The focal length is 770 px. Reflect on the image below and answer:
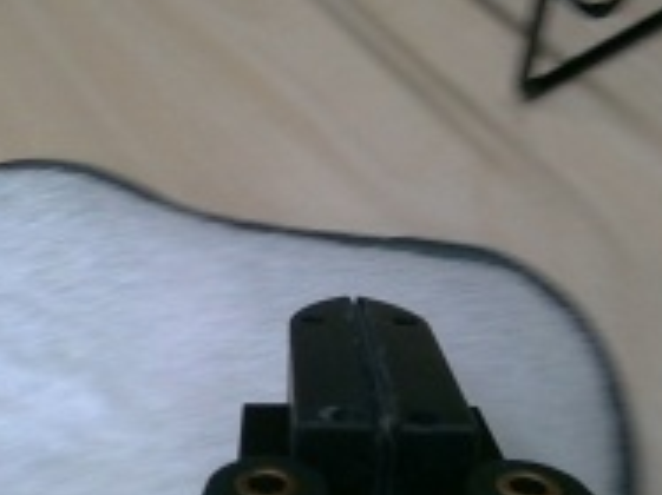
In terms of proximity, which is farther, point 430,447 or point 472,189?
point 472,189

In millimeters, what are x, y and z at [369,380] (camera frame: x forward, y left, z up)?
(85, -4, -15)

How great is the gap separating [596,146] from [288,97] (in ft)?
0.253

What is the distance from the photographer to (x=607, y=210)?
179 mm

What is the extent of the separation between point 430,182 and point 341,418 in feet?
0.382

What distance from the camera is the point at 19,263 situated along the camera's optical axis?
0.570 feet

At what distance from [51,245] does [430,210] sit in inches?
3.49

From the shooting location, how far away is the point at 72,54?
218 millimetres

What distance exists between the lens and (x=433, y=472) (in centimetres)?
7.5

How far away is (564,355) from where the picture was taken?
0.522 feet

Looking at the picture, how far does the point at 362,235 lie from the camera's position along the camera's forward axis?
0.586ft

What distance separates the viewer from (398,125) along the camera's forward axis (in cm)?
19.7

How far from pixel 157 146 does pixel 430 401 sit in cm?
13.6

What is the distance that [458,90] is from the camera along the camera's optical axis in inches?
8.00

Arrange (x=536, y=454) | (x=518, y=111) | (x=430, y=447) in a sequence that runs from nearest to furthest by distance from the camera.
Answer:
(x=430, y=447), (x=536, y=454), (x=518, y=111)

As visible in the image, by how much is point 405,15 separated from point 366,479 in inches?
6.68

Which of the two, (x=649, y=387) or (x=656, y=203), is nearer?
(x=649, y=387)

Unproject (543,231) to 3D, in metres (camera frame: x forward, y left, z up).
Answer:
(0.177, -0.047, 0.003)

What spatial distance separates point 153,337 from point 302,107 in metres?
0.074

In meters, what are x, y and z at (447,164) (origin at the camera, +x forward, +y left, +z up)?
(0.189, -0.028, 0.020)

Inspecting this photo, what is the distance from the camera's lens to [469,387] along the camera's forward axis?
15.6 centimetres

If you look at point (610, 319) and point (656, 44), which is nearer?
point (610, 319)

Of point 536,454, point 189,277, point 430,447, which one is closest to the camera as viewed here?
point 430,447
